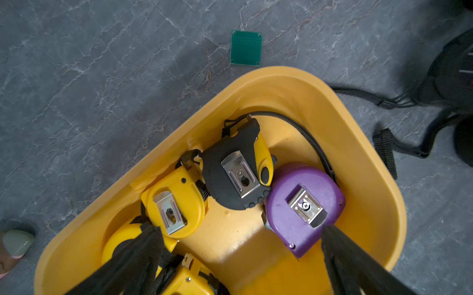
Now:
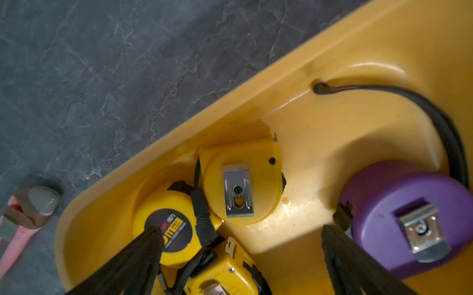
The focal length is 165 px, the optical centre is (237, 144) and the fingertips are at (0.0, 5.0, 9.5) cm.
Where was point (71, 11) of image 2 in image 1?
[64, 88]
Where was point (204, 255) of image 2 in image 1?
[165, 273]
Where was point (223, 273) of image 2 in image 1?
[182, 284]
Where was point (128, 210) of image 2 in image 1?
[97, 246]
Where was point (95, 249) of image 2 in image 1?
[69, 282]
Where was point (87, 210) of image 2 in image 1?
[61, 248]
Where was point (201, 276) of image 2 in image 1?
[163, 291]
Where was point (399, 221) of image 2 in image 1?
[289, 205]
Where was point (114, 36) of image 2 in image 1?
[99, 106]
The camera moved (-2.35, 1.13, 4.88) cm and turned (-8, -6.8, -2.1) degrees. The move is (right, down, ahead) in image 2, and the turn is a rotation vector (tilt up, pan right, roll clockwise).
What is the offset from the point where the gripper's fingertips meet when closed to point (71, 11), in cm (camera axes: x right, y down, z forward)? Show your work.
Match in image 1: (64, 88)
Lens distortion: small, but non-square pixels can throw off triangulation
Estimated depth: about 12.2 cm
Right of the camera: about -12.3 cm
Down from the camera: about -9.2 cm
From the fingertips = (right, down, depth) - fingertips = (-12.3, -9.2, 12.2) - (0.0, 5.0, 9.5) = (-12.3, -14.2, 2.7) cm
Between the fingers? no
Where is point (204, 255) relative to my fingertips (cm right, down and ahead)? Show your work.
Match in image 1: (165, 273)
Lens distortion: small, but non-square pixels can throw off triangulation
Estimated depth: about 12.2 cm
Right of the camera: about -2.4 cm
Down from the camera: about 7.7 cm
From the fingertips = (right, down, depth) - fingertips = (-2.4, 7.7, 12.2) - (0.0, 5.0, 9.5) = (-2.4, 2.7, 2.7) cm
Between the fingers? no
